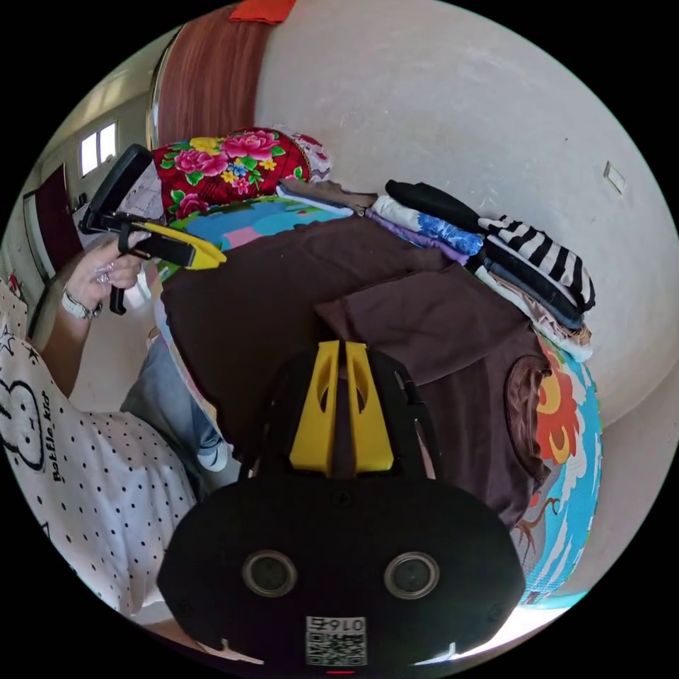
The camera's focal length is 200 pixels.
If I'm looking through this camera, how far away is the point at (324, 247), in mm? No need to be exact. approximately 565 millimeters
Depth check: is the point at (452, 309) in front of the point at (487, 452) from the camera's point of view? no
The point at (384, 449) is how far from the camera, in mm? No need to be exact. approximately 63 millimeters
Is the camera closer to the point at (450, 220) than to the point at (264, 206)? yes
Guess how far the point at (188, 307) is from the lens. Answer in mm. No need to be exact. approximately 359 millimeters
